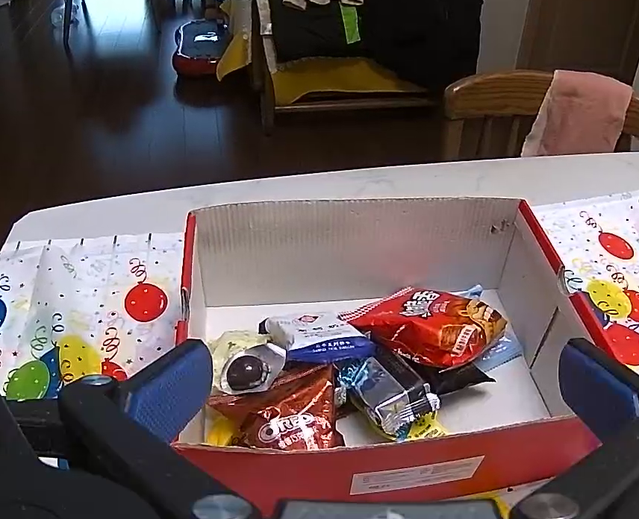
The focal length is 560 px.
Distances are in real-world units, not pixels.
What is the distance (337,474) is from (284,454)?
44 mm

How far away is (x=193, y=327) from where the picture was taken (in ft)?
1.268

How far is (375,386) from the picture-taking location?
390 millimetres

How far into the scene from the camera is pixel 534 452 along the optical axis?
0.322 metres

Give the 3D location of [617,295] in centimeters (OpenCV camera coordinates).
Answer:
(30.2, 4.2, 51.4)

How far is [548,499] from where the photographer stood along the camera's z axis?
6.1 centimetres

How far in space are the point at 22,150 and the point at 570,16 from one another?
8.082 ft

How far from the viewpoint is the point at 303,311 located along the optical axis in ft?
1.620

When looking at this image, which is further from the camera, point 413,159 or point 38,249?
point 413,159

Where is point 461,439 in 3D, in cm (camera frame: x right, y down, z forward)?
(7.5, 10.0, 28.8)

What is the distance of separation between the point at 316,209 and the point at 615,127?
2.279 ft

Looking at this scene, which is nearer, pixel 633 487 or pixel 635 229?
pixel 633 487

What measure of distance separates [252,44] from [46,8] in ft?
8.709

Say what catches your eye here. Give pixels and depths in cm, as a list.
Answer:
- red cardboard box [565,312]: 38.2 cm
- red chip bag [438,323]: 40.1 cm
- brown Oreo pack [289,420]: 34.8 cm
- pink towel [580,110]: 87.1 cm
- blue-white packet [319,338]: 39.3 cm

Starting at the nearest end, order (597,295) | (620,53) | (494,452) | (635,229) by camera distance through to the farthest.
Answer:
(494,452), (597,295), (635,229), (620,53)

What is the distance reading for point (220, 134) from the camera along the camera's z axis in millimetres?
2184

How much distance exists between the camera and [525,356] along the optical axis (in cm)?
45.6

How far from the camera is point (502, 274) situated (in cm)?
50.2
